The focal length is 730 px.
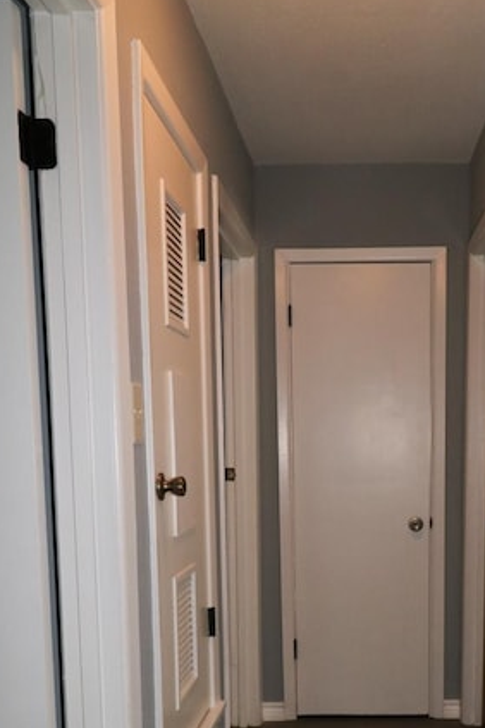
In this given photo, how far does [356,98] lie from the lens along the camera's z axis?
8.91 feet

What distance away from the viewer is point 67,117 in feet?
4.91

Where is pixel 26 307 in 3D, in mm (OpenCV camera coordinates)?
(-372, -84, 1431)

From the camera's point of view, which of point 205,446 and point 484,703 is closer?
point 205,446

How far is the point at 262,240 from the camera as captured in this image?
3.37 m

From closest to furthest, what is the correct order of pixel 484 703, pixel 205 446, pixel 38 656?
pixel 38 656 → pixel 205 446 → pixel 484 703

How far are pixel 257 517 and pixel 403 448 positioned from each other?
2.34ft

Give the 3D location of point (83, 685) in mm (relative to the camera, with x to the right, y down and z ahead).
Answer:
(-310, 626, 1394)

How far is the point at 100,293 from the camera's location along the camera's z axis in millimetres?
1471

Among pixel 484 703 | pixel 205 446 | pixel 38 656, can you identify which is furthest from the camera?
pixel 484 703

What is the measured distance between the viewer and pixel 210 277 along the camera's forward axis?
2.36 metres

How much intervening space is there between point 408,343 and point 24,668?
2.27m

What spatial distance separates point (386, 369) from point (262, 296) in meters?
0.63

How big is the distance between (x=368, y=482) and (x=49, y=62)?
84.8 inches

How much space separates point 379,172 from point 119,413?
86.5 inches

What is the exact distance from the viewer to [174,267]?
6.53ft

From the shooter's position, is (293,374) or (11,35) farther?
(293,374)

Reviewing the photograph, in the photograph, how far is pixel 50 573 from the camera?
143 cm

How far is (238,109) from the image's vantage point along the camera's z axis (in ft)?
9.40

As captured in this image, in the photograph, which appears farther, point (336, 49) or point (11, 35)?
point (336, 49)

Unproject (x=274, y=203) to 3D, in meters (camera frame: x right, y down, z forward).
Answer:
(0.16, -0.65, 3.36)

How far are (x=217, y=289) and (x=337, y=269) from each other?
97 cm

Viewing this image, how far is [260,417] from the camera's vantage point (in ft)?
10.9
